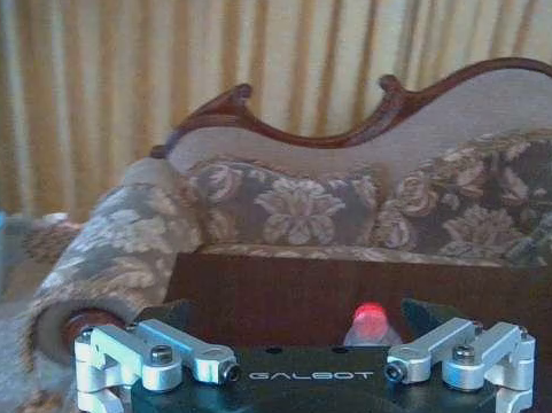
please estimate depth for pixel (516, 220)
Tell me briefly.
Looking through the camera, pixel (516, 220) is about 159.2 centimetres away.
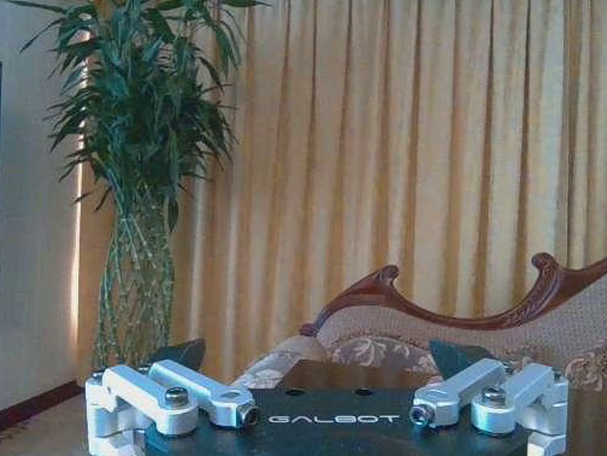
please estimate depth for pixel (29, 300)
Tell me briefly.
Looking through the camera, pixel (29, 300) is about 238.2 centimetres away.
